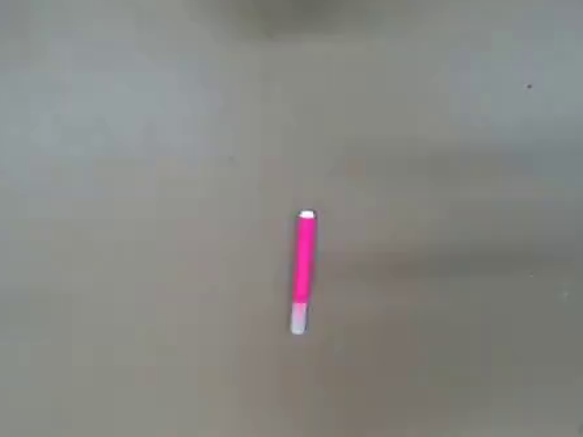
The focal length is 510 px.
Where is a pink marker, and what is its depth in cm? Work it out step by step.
Pixel: (305, 223)
Opposite edges: (299, 334), (307, 211)
Size in the image = sqrt((307 - 299)^2 + (334 - 211)^2) = 123 px
Actual size: about 13.4 cm
Distance = focal length * actual size / size in the image = 510 * 13.4 / 123 = 55.6 cm
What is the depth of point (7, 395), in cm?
59.1
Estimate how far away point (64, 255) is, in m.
0.542
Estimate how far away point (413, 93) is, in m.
0.493
